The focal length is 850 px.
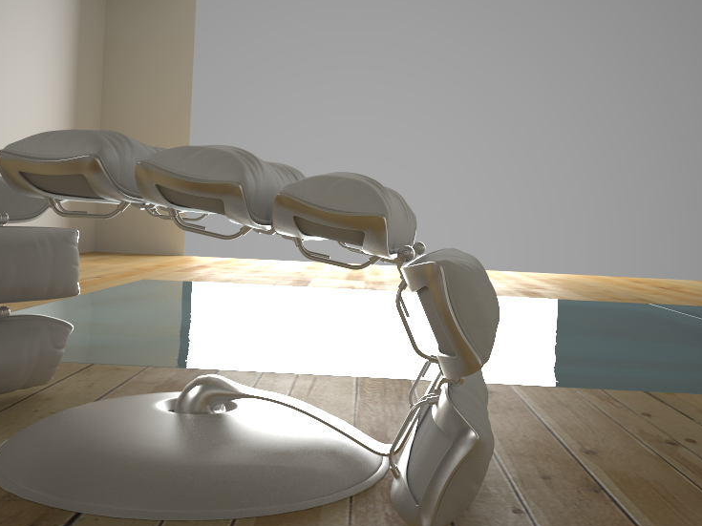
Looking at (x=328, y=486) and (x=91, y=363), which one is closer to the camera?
(x=328, y=486)

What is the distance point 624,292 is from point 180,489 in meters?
4.40

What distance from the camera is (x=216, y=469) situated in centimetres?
101

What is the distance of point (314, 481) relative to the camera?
3.42ft

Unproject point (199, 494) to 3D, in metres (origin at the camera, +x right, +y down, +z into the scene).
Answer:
(-0.17, 0.26, 0.97)

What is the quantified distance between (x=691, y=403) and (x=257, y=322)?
142 centimetres

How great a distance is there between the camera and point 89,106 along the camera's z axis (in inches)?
260

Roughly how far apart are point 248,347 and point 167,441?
45.3 inches

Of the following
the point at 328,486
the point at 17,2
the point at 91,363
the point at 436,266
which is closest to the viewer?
the point at 436,266

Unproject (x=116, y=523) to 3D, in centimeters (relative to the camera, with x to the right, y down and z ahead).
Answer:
(-25, 28, 93)

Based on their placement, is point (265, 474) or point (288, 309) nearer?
point (265, 474)

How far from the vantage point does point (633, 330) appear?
3.01 metres

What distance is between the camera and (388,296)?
3954mm

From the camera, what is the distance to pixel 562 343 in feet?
8.47

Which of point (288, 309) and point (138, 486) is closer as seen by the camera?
point (138, 486)

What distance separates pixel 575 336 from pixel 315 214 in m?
2.04

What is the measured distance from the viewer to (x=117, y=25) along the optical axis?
6845mm

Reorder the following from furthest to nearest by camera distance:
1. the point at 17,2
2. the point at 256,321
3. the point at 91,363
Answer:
the point at 17,2, the point at 256,321, the point at 91,363

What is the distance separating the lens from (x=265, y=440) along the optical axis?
1097 millimetres

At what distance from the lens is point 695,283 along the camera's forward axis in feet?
21.1

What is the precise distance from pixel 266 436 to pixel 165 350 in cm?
104

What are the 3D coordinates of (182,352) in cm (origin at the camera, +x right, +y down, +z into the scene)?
(-41, 22, 207)

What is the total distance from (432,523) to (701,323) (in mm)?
2824
